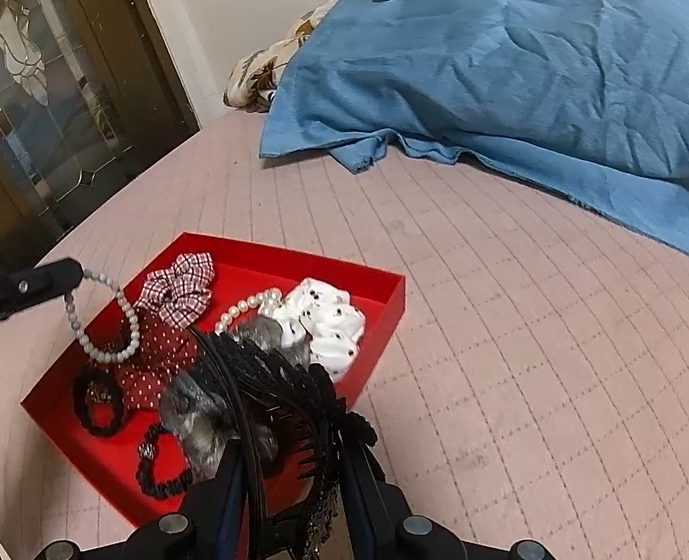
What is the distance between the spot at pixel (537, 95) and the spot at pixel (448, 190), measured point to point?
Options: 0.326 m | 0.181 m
0.181 m
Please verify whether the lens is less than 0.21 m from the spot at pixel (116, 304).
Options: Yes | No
No
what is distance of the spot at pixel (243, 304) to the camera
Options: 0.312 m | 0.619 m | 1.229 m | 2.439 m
0.312 m
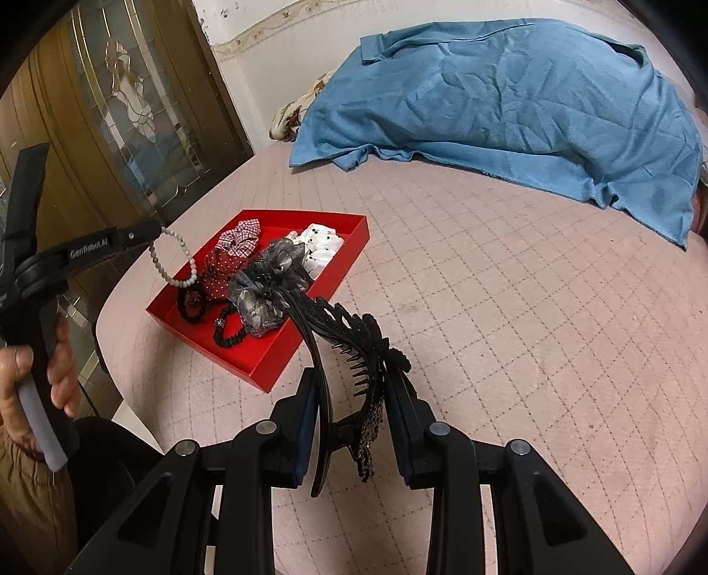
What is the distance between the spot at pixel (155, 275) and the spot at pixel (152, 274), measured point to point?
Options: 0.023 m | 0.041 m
0.023 m
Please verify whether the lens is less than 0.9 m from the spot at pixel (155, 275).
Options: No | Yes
Yes
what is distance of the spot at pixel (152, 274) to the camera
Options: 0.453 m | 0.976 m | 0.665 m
0.453 m
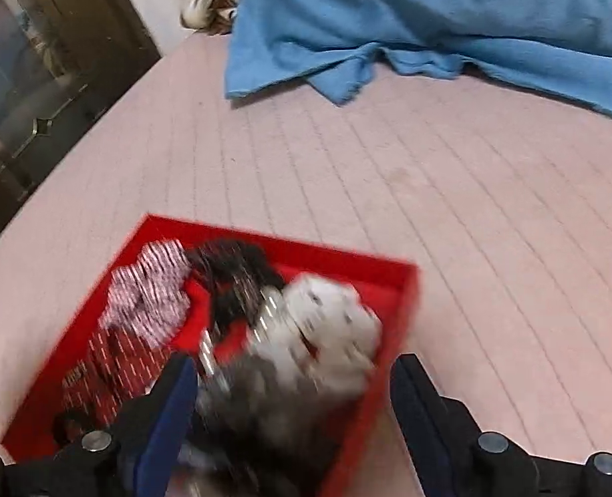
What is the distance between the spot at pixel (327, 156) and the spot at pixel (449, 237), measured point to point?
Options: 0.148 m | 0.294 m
0.148 m
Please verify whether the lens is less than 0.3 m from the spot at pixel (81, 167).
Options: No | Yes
No
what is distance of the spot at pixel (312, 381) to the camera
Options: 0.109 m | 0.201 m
0.201 m
